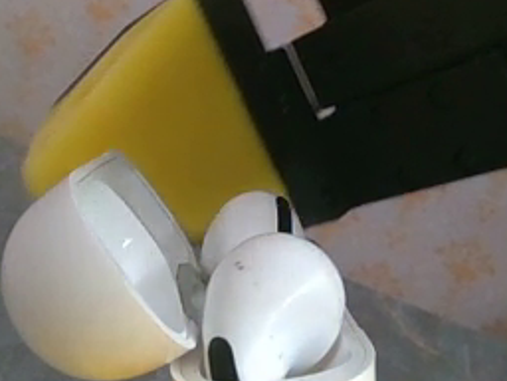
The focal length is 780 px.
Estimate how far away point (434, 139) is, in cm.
16.8
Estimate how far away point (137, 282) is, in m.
0.072
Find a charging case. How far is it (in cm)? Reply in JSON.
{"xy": [96, 251], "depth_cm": 7.0}
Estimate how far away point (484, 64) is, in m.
0.156
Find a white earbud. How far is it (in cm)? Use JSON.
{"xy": [276, 290], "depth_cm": 7.7}
